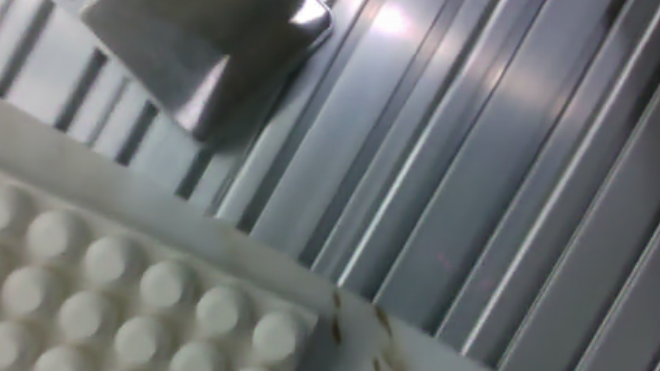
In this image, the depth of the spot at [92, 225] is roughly 35.9 centimeters.
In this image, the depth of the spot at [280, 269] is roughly 39.4 centimeters.
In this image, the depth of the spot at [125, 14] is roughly 37.6 centimeters.
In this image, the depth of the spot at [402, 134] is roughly 39.8 centimeters.
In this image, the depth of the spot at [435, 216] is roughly 40.0 centimeters.
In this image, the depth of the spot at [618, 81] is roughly 40.5 centimeters.
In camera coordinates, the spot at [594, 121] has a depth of 40.4 centimeters.
